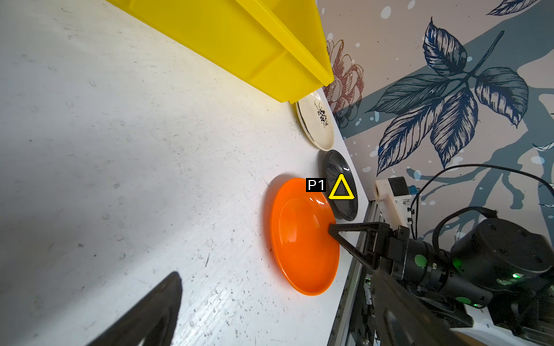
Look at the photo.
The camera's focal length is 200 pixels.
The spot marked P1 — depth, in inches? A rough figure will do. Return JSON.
{"result_in": 18}

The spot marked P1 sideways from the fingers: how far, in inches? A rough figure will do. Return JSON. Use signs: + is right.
{"right_in": 6}

